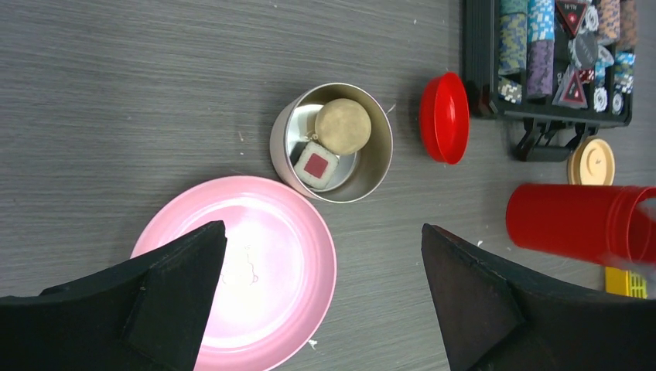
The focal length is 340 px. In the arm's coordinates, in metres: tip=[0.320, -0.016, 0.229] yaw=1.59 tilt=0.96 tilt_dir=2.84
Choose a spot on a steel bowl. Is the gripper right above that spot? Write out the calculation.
Steel bowl: at (363, 166)
Spot straight below the gripper: (242, 208)
Offset right in the image ≈ 0.135 m
Offset up in the image ≈ 0.044 m
Image right, in the arm's axes = (cos(yaw), sin(yaw)) = (cos(1.59), sin(1.59)) = (-0.019, 1.000)
Image up, in the arm's axes = (-sin(yaw), cos(yaw)) = (-1.000, -0.019)
Move = offset right × image right + offset up × image up = 0.135 × (-0.019, 1.000) + 0.044 × (-1.000, -0.019) = (-0.047, 0.134) m
Target = tip + move = (0.320, -0.016) + (-0.047, 0.134) = (0.273, 0.118) m
Distance to move = √((-0.047)² + 0.134²) = 0.142 m
Lined up (within 0.02 m)? 0.142 ≥ 0.02, so no
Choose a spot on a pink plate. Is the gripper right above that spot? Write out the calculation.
Pink plate: at (278, 272)
Spot straight below the gripper: (242, 208)
Offset right in the image ≈ 0.041 m
Offset up in the image ≈ -0.071 m
Image right, in the arm's axes = (cos(yaw), sin(yaw)) = (cos(1.59), sin(1.59)) = (-0.019, 1.000)
Image up, in the arm's axes = (-sin(yaw), cos(yaw)) = (-1.000, -0.019)
Move = offset right × image right + offset up × image up = 0.041 × (-0.019, 1.000) + (-0.071) × (-1.000, -0.019) = (0.070, 0.042) m
Target = tip + move = (0.320, -0.016) + (0.070, 0.042) = (0.390, 0.026) m
Distance to move = √(0.070² + 0.042²) = 0.082 m
Lined up (within 0.02 m)? 0.082 ≥ 0.02, so no
